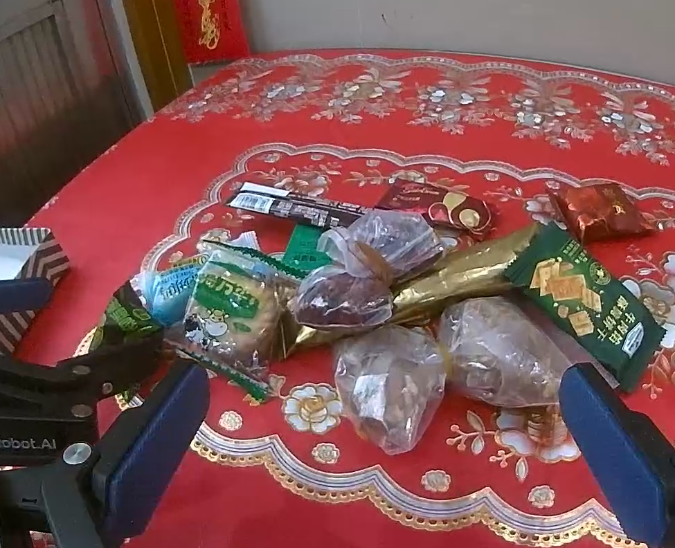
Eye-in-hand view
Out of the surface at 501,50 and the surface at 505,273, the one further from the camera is the surface at 501,50.
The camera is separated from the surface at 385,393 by 167 mm.
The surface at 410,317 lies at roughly 220 mm from the camera.
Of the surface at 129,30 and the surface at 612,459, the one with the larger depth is the surface at 129,30.
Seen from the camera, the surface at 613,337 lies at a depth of 185 mm.
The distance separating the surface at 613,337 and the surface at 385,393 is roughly 125 mm.
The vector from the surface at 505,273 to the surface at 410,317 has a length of 54 mm.
